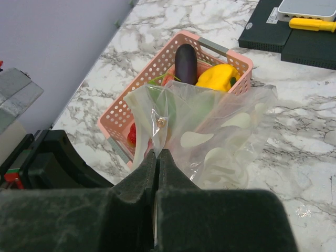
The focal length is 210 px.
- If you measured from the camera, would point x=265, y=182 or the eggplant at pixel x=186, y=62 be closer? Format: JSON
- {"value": "point x=265, y=182"}
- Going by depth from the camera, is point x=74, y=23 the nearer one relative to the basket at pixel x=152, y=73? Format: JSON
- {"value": false}
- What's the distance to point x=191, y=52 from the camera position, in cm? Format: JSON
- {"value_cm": 44.3}
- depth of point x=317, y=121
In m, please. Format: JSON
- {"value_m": 0.362}
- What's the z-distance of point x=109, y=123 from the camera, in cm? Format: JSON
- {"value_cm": 49.1}
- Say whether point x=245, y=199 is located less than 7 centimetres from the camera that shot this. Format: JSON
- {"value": true}
